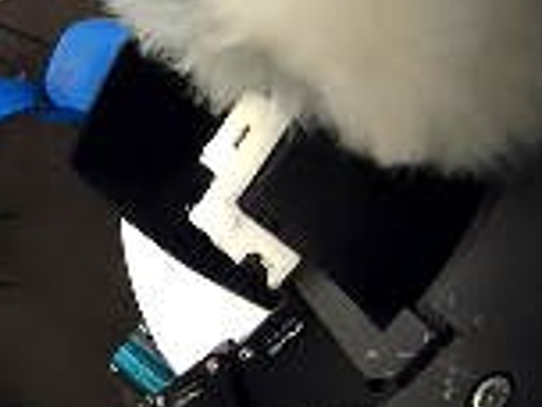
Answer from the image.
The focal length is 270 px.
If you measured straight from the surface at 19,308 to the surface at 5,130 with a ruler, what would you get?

approx. 1.39 metres

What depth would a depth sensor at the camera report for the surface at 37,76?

approx. 1.35 metres

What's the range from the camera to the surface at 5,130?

approx. 1.31 metres

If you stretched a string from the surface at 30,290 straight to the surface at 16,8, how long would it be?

approx. 2.89 metres

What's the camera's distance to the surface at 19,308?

approx. 1.28 metres

